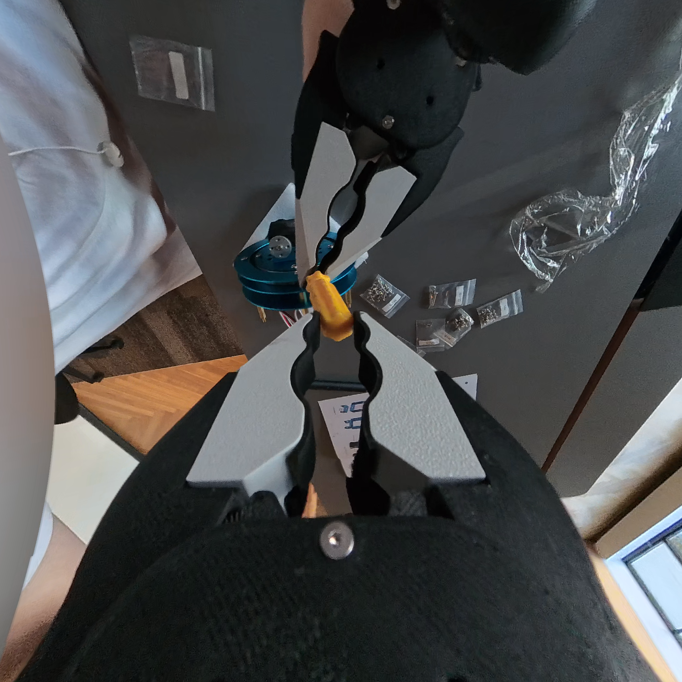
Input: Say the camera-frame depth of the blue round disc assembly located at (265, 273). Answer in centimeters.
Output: about 25.0cm
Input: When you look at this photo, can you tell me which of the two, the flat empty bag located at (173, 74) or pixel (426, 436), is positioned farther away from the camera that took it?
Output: the flat empty bag located at (173, 74)
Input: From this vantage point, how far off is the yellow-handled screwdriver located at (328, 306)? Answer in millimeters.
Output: about 152mm
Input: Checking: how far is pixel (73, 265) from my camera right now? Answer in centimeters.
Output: about 26.8cm
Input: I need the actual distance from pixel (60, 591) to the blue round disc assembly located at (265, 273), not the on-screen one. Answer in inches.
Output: about 11.4in
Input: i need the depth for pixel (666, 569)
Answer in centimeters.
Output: about 392.6cm
